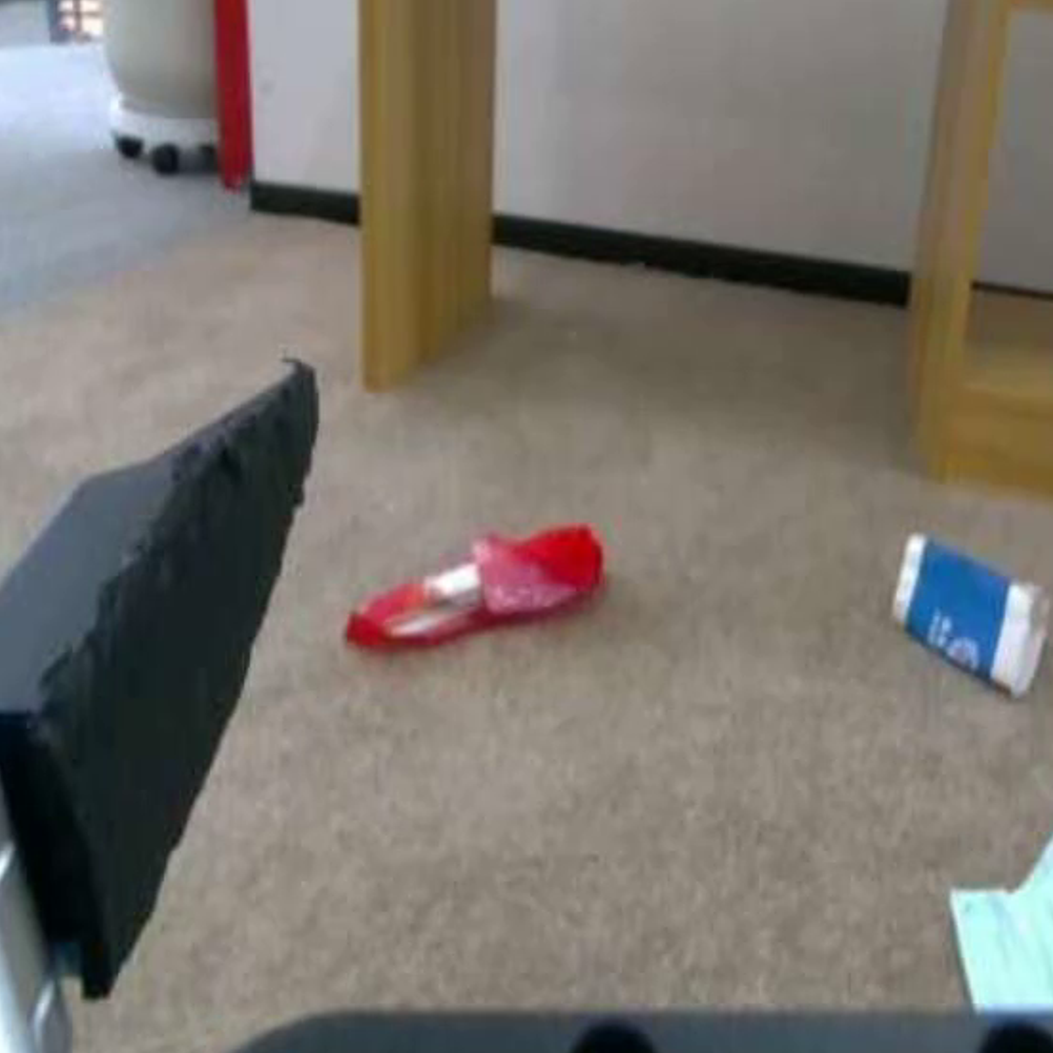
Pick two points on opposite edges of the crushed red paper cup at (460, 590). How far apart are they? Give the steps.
Real span: about 21.3 cm
Edges: (350, 619), (601, 554)
Span in the image = sqrt((601 - 350)^2 + (619 - 554)^2) = 259 px
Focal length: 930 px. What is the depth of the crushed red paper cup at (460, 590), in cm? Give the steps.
Distance = focal length * real span / span in the image = 930 * 21.3 / 259 = 76.5 cm
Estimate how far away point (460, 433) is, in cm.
107.2
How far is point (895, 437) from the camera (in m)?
1.158
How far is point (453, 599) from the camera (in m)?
0.755
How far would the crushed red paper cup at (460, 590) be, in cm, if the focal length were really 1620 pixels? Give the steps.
Distance = focal length * real span / span in the image = 1620 * 21.3 / 259 = 133.2 cm
